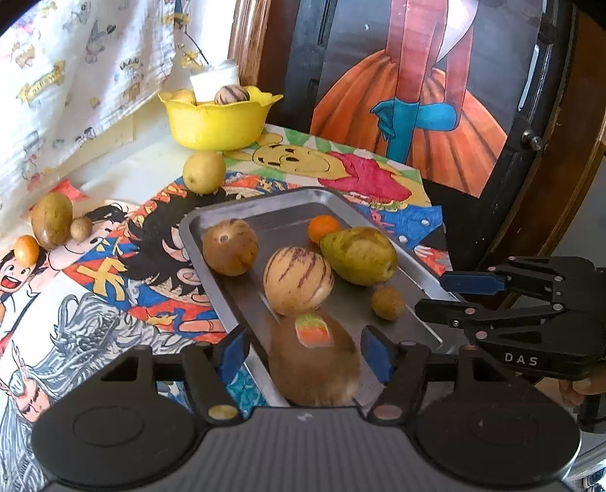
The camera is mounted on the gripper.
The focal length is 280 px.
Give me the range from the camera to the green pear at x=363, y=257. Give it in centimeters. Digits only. 22.5
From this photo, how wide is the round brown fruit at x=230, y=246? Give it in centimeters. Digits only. 4.7
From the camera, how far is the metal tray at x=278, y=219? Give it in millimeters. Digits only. 313
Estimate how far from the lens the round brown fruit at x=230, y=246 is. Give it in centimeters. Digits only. 21.8
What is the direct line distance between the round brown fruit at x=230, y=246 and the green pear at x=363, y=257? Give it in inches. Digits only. 4.2
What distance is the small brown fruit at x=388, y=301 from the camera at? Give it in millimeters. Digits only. 219
